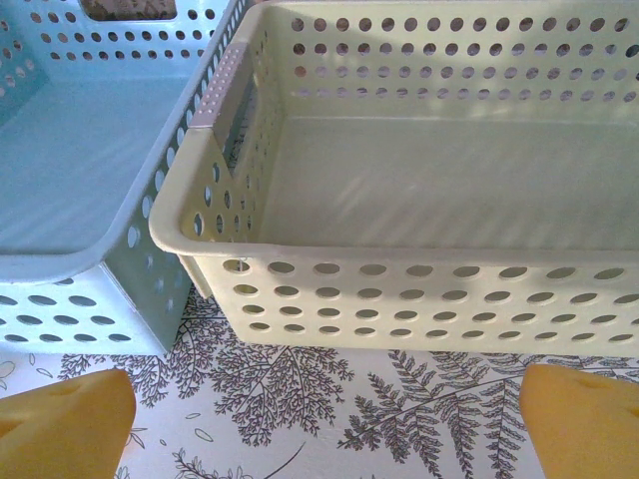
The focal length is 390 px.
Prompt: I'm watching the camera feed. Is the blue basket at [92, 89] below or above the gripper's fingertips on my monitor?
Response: above

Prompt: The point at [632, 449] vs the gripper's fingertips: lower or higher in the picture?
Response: lower

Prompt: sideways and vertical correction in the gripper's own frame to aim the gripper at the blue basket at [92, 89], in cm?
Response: left: 20.1 cm, then up: 4.8 cm

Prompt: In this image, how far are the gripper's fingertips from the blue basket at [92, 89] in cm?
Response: roughly 36.0 cm

